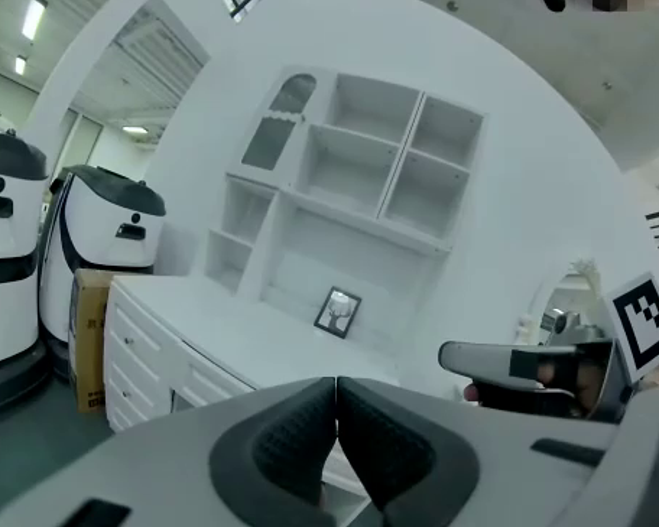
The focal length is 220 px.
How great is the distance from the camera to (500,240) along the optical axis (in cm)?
96.2

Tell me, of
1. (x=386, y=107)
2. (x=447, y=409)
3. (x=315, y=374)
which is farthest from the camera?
(x=386, y=107)

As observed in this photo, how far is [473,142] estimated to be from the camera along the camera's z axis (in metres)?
0.88

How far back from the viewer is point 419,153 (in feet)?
2.63

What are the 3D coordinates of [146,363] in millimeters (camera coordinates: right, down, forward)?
(-565, 301, 526)

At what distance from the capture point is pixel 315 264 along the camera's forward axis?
110.2 cm

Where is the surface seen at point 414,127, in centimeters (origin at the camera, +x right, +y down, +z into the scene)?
(35.8, -58.7, 82.4)

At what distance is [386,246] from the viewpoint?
1.04 metres

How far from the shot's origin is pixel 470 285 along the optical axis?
0.97 meters

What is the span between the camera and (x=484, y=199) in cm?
99.3

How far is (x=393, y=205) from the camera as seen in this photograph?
1.06 m

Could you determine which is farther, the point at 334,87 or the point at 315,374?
the point at 334,87

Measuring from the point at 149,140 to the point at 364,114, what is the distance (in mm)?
6400

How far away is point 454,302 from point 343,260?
1.953 ft

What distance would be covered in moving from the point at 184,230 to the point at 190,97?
1261 mm

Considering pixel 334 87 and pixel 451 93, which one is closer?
pixel 334 87

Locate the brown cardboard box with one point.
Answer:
(90,337)

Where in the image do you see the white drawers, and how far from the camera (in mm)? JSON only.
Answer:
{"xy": [142, 361], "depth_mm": 532}

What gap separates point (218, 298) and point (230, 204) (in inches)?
18.47
